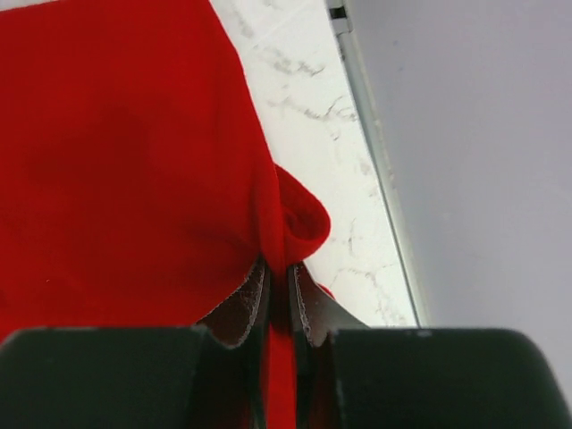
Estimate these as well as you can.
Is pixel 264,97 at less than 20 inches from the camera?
Yes
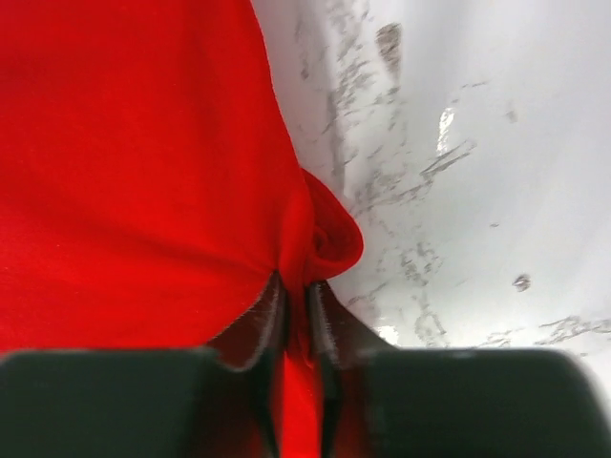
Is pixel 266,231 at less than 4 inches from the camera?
No
